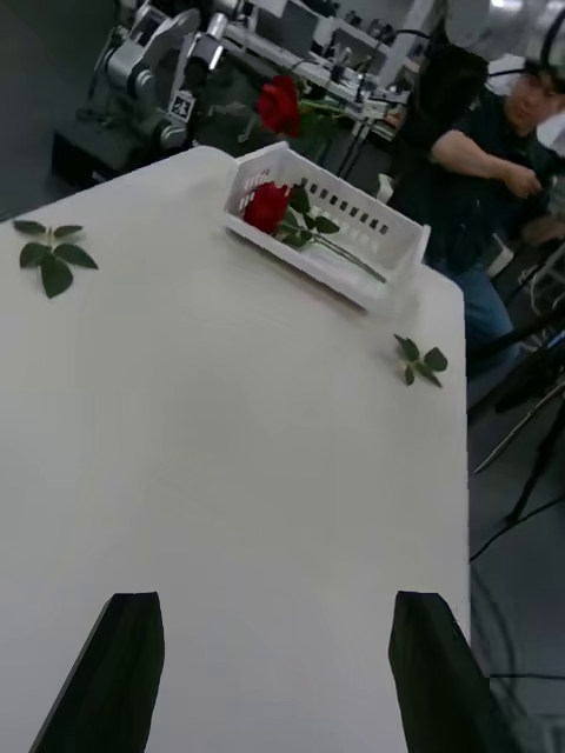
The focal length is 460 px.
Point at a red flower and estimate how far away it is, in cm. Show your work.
Position in the image: (266, 206)
Edge pixels: (257, 227), (277, 186)
Size in pixels = √((277 − 257)² + (227 − 186)²) = 46 px
Physical size ≈ 8.3 cm
Depth = focal length × physical size / size in pixels = 460 × 8.3 / 46 = 83.0 cm
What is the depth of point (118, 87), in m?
1.902
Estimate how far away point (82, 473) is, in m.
0.422
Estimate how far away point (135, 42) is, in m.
1.860
